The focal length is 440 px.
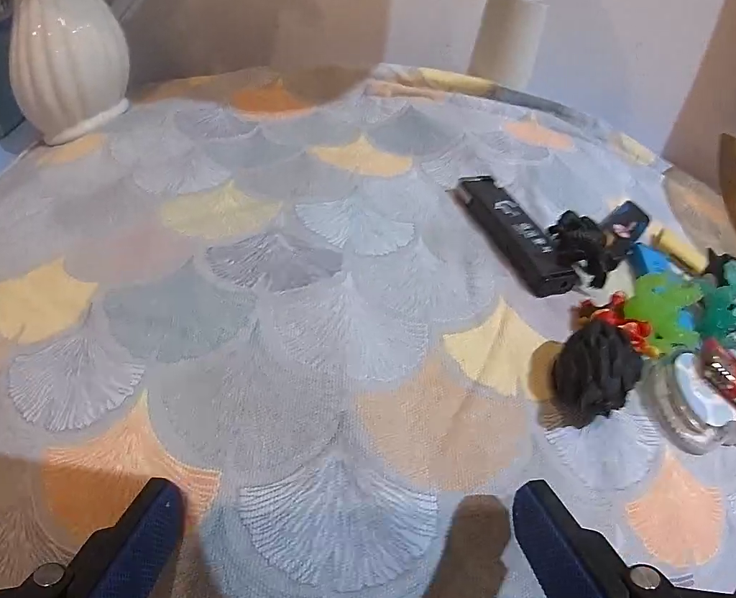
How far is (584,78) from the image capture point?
1.211 feet

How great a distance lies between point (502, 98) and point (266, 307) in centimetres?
25.9

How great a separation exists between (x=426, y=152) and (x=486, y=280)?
0.11 metres

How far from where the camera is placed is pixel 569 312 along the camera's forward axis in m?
0.18

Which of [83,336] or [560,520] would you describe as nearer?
[560,520]

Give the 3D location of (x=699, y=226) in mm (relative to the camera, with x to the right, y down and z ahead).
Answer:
(273, -71, 287)

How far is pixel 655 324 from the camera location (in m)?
0.16

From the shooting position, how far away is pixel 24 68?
0.655 ft

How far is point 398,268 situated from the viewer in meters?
0.18

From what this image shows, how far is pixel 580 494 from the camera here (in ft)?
0.40

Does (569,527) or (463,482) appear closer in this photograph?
(569,527)

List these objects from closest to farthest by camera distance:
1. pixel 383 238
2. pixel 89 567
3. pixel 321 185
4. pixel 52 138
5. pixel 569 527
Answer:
pixel 89 567 → pixel 569 527 → pixel 383 238 → pixel 321 185 → pixel 52 138

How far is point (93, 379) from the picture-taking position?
0.407 feet

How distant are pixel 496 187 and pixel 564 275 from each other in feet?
0.22

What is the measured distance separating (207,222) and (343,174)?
7.9 centimetres

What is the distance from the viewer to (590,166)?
10.89 inches

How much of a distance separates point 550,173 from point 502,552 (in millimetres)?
223

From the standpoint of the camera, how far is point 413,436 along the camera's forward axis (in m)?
0.13

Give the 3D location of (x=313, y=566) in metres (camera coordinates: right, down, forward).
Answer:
(-0.013, 0.067, 0.097)

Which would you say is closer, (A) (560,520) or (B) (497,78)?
(A) (560,520)

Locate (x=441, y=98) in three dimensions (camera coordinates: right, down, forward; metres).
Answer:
(0.054, -0.147, 0.296)

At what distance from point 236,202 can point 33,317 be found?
0.345 feet

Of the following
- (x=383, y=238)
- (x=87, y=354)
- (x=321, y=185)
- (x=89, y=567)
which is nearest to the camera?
(x=89, y=567)
